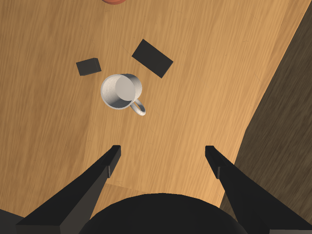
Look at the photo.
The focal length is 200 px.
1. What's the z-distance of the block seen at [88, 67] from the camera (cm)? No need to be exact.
45 cm, roughly.
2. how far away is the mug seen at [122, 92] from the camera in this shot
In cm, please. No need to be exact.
48 cm.
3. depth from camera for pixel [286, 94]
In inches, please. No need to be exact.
Roughly 31 in from the viewpoint.
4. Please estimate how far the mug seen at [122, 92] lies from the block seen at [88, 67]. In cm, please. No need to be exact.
~9 cm
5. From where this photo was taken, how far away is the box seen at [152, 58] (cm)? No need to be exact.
It's 40 cm away.
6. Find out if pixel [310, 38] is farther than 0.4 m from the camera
Yes
